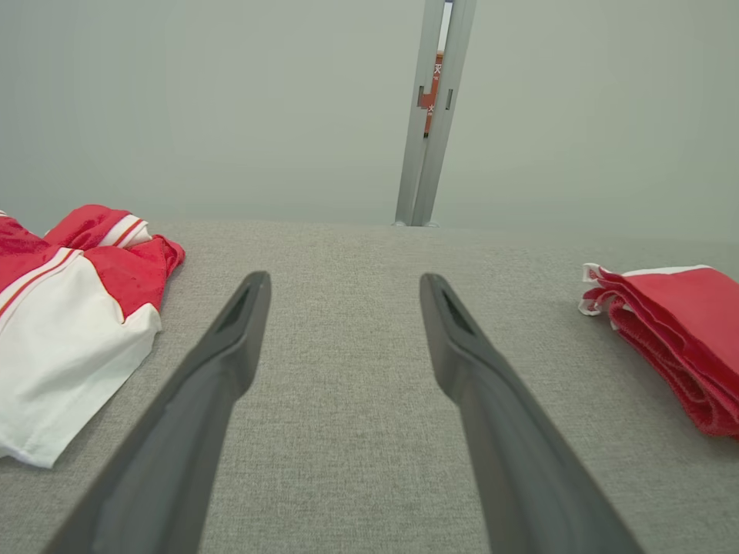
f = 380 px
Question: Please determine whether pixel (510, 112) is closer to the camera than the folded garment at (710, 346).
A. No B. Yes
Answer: A. No

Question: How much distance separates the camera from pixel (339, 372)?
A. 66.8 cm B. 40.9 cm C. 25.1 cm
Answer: C. 25.1 cm

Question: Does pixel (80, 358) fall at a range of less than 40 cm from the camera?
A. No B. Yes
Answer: B. Yes

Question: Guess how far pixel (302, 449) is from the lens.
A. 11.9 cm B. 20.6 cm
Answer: B. 20.6 cm

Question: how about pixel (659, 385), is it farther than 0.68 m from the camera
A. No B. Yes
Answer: A. No

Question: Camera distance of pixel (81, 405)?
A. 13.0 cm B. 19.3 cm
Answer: B. 19.3 cm

